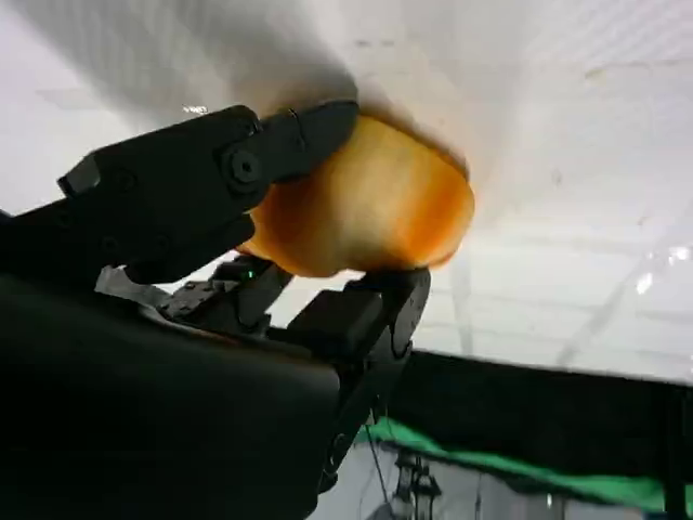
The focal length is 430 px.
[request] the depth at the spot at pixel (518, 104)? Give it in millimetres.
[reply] 123
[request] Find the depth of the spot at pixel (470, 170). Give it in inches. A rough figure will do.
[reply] 6
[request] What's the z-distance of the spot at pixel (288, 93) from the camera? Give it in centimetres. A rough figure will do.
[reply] 14
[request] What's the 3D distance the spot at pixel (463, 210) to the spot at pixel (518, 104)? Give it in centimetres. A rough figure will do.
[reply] 4
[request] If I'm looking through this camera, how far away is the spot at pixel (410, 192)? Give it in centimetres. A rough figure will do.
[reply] 13
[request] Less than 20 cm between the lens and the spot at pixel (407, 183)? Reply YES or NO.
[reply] YES
